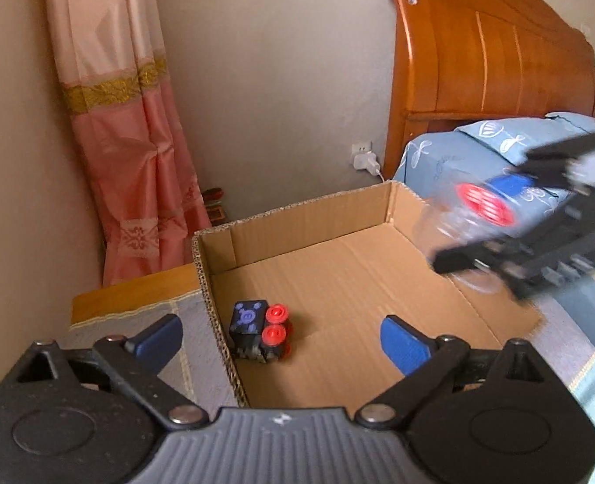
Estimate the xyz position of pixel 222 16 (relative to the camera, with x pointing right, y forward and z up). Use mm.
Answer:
(-201, 732, 624)

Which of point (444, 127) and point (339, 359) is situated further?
point (444, 127)

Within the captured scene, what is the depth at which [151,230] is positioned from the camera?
0.63m

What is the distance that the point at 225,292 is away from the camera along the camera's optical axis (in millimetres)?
331

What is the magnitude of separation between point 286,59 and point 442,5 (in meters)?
0.56

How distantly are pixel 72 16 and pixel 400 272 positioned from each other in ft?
2.10

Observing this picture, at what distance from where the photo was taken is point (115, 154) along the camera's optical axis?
56.4 cm

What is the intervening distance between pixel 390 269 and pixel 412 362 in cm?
25.7

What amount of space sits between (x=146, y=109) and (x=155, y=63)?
0.09m

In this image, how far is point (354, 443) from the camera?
52mm

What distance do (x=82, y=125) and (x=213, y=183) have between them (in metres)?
0.56

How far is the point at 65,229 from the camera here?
0.46 m

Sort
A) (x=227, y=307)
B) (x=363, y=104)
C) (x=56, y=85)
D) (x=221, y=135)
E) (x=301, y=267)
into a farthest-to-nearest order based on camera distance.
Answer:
(x=363, y=104) > (x=221, y=135) > (x=56, y=85) > (x=301, y=267) > (x=227, y=307)

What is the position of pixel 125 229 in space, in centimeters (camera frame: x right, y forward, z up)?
(-37.2, 64.0, 2.8)

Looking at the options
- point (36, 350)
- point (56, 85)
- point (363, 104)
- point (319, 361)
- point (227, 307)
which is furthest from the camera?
point (363, 104)

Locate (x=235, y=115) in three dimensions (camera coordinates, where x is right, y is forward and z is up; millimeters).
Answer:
(-187, 931, 385)

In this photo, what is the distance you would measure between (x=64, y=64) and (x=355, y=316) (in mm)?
615

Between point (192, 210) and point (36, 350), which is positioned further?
point (192, 210)

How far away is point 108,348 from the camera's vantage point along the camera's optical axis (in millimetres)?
82

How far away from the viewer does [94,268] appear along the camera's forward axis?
0.58 m

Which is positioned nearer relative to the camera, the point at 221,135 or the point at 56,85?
the point at 56,85

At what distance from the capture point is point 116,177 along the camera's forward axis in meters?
0.60

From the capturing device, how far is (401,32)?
80.4cm
